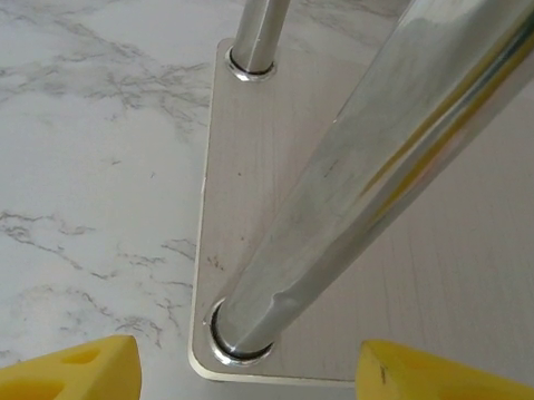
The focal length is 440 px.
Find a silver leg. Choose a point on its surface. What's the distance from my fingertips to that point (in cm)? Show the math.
Where the fingertips would meet: pixel (250, 361), depth: about 9.5 cm
Silver leg: pixel (251, 59), depth: about 24.8 cm
Forward = object depth - fingertip depth = 24.8 - 9.5 = 15.3 cm
Right of the fingertips: about 0.2 cm
Down from the fingertips: about -12.4 cm
Straight-line distance = sqrt(forward^2 + right^2 + down^2) = sqrt(15.3^2 + 0.2^2 + (-12.4)^2) = 19.7 cm
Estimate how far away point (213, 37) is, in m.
0.361
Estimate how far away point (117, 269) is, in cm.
25.0
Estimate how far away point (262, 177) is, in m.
0.223
